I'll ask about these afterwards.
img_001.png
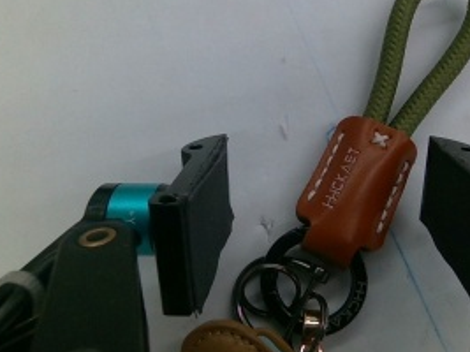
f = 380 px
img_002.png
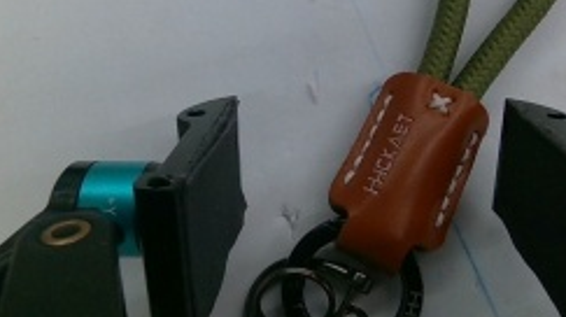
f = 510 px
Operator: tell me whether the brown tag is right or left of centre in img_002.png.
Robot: right
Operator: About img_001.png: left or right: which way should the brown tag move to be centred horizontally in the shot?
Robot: left
